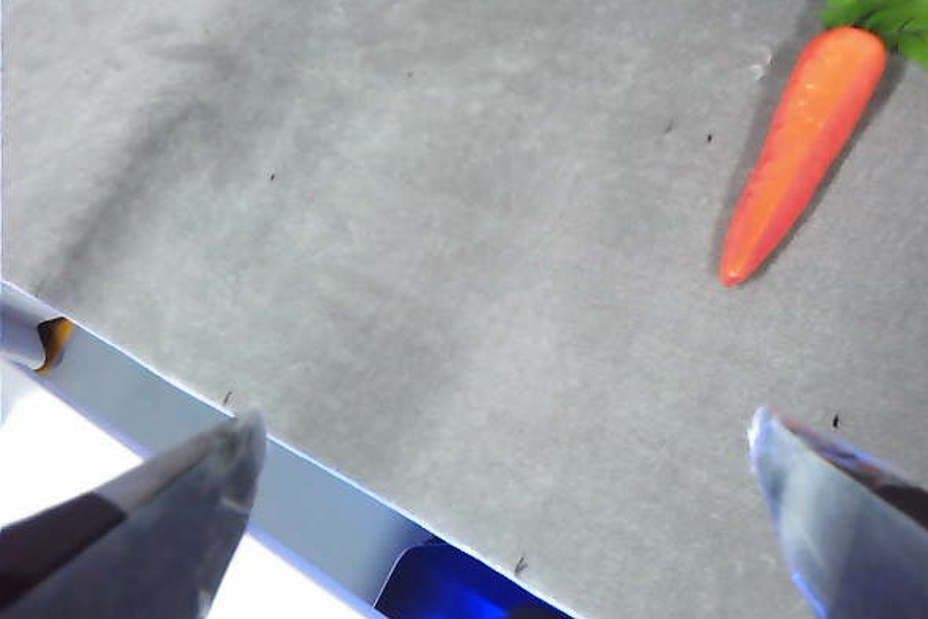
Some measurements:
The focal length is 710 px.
Question: If I wanted my jaws lined up with the carrot, how far would I slide sideways? Use millimeters.
Answer: Right: 154 mm

Question: wrist view, how much up or down to line the jaws with the carrot? Use millimeters.
Answer: Up: 48 mm

Question: How far is it, along the gripper's heading, from the fingertips to the carrot? Use millimeters.
Answer: 237 mm

